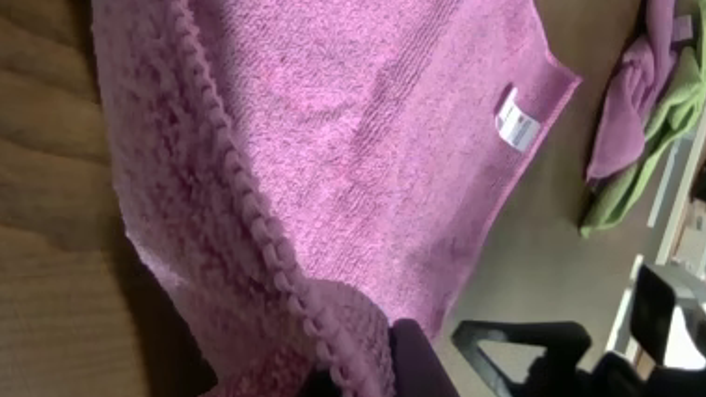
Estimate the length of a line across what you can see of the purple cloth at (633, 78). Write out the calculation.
Actual size ≈ 4.6 cm
Edges: (615, 71), (662, 89)
Size in pixels = √((662 - 615)² + (89 - 71)²) = 50 px
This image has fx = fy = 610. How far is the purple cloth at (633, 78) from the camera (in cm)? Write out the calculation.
Depth = focal length × actual size / size in pixels = 610 × 4.6 / 50 = 56.1 cm
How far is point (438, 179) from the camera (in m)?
0.307
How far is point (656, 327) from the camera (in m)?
0.300
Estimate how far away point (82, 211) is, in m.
0.154
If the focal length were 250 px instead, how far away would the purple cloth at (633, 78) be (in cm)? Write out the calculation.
Depth = focal length × actual size / size in pixels = 250 × 4.6 / 50 = 23.0 cm
